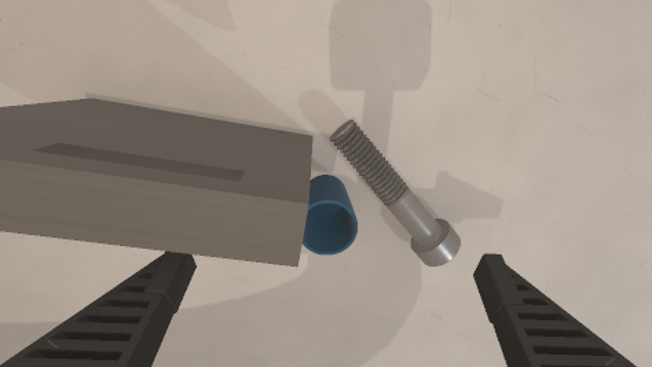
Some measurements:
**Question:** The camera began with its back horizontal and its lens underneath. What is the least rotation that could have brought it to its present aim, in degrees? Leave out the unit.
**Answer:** 19

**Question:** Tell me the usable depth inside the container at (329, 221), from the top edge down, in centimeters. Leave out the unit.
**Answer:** 4.7

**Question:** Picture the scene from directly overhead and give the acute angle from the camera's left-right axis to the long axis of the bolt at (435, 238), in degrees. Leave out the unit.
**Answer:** 50

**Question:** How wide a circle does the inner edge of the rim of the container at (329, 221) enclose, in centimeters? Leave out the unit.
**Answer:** 3.0

